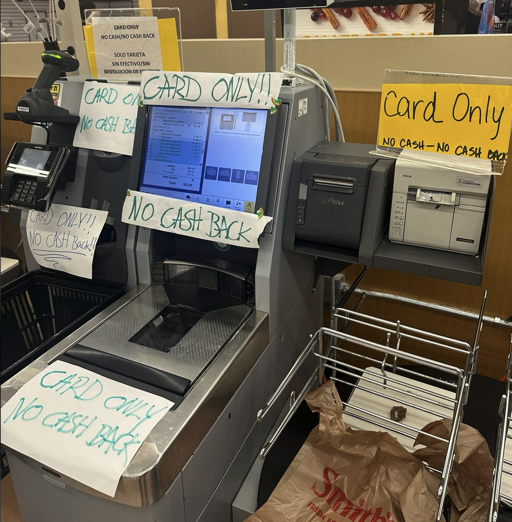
In the real world, how long is the handheld barcode scanner at (x=44, y=84) in centimetres?
Answer:
16 cm.
How much distance separates the camera from the handheld barcode scanner at (x=44, y=84) in centimetres?
Answer:
164 cm.
